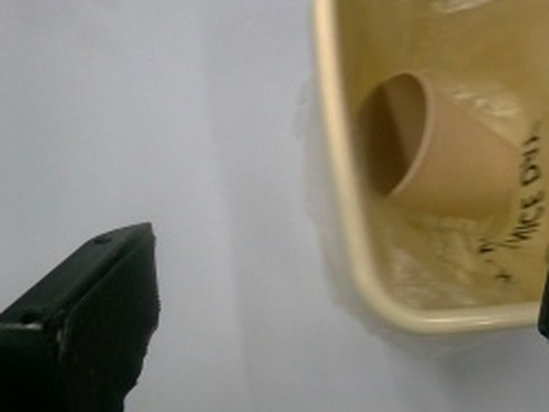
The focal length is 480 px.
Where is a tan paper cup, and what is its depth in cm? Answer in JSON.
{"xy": [439, 161], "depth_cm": 24.0}
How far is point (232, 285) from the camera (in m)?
0.317
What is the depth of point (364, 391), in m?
0.309
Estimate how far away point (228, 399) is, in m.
0.308
